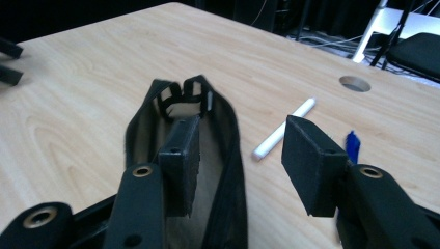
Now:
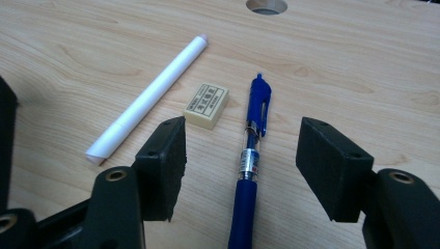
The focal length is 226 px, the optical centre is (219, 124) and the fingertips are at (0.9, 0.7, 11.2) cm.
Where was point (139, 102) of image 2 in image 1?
[279, 131]
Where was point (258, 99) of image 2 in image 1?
[353, 146]
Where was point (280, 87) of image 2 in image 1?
[365, 142]
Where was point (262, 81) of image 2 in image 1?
[354, 135]
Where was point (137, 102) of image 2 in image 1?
[278, 131]
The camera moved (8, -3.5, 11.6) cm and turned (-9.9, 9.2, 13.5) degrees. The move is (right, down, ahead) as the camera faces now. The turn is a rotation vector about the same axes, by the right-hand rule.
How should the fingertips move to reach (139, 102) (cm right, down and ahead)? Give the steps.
Same point in image 1: (279, 131)
Lens distortion: small
Corrected for the turn = (279, 131) rotated by (9.9, -9.2, -13.5) degrees = (238, 83)
Disparity in x = 238 − 139 = 99 px
Pixels from centre = 238 − 219 = 19 px
Depth = (focal length × move right − pixels from centre × move ahead) ÷ disparity = (226 × 8 − 19 × 11.6) ÷ 99 = (1808 − 220.4) ÷ 99 = 1587.6 ÷ 99 = 16.0 cm
Right of the camera = (x − centre x) × depth ÷ focal length = (139 − 219) × 16.0 ÷ 226 = -5.7 cm
Down from the camera = (y − centre y) × depth ÷ focal length = (102 − 124) × 16.0 ÷ 226 = -1.6 cm
From the fingertips = (right, down, depth) − fingertips = (-5.7, -1.6, 16.0) − (0.9, 0.7, 11.2) = (-6.6, -2.3, 4.8) cm
If I closed now, would that point be between the fingertips? no
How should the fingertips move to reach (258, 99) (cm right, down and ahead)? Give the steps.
Same point in image 1: (353, 146)
Lens distortion: small
Corrected for the turn = (353, 146) rotated by (9.9, -9.2, -13.5) degrees = (306, 81)
Disparity in x = 306 − 258 = 48 px
Pixels from centre = 306 − 219 = 87 px
Depth = (focal length × move right − pixels from centre × move ahead) ÷ disparity = (226 × 8 − 87 × 11.6) ÷ 48 = (1808 − 1009.2) ÷ 48 = 798.8 ÷ 48 = 16.6 cm
Right of the camera = (x − centre x) × depth ÷ focal length = (258 − 219) × 16.6 ÷ 226 = 2.9 cm
Down from the camera = (y − centre y) × depth ÷ focal length = (99 − 124) × 16.6 ÷ 226 = -1.8 cm
From the fingertips = (right, down, depth) − fingertips = (2.9, -1.8, 16.6) − (0.9, 0.7, 11.2) = (2.0, -2.5, 5.4) cm
If I closed now, would that point be between the fingertips? no
